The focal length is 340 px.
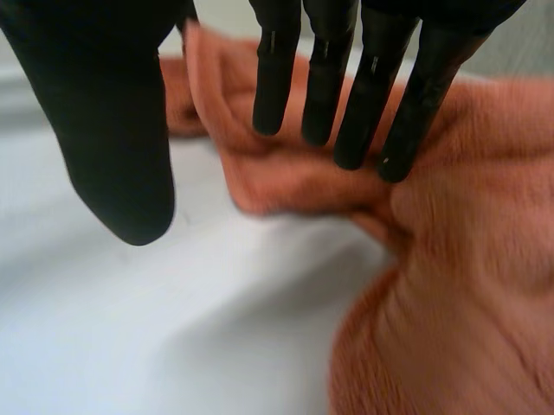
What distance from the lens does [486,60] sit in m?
0.645

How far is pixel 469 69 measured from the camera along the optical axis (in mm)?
672

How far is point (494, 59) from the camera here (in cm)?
63.5

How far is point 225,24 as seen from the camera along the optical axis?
32.05 inches

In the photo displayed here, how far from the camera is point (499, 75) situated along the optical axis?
0.638m

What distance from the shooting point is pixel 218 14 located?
79.1 centimetres

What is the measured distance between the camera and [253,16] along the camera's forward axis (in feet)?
2.815
